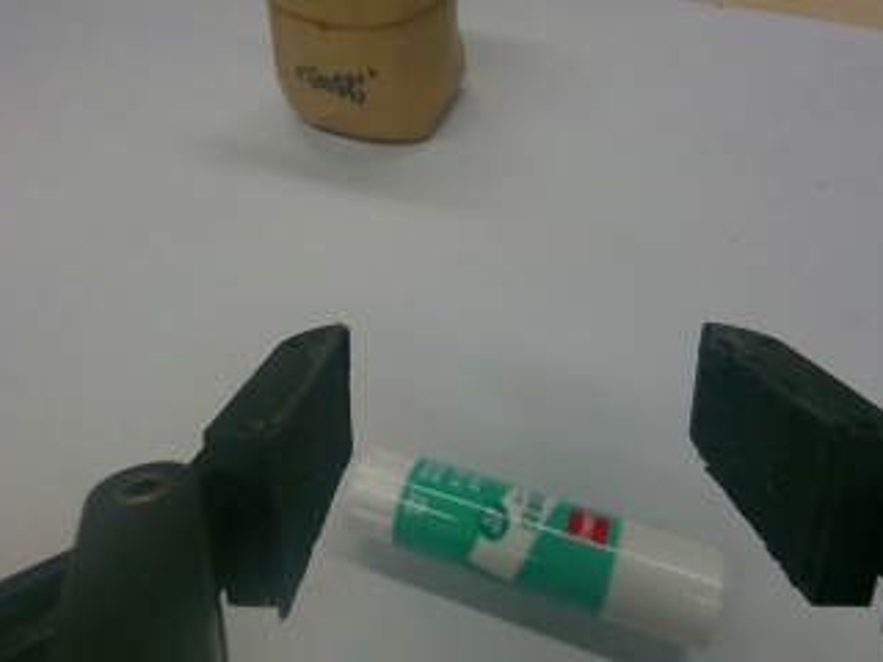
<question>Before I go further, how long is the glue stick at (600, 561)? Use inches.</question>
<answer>About 3.7in.</answer>
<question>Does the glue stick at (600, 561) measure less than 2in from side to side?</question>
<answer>Yep.</answer>
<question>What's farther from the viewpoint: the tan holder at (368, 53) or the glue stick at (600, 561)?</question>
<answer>The tan holder.</answer>
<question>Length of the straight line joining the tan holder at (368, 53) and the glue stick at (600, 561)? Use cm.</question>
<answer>About 19.9cm.</answer>
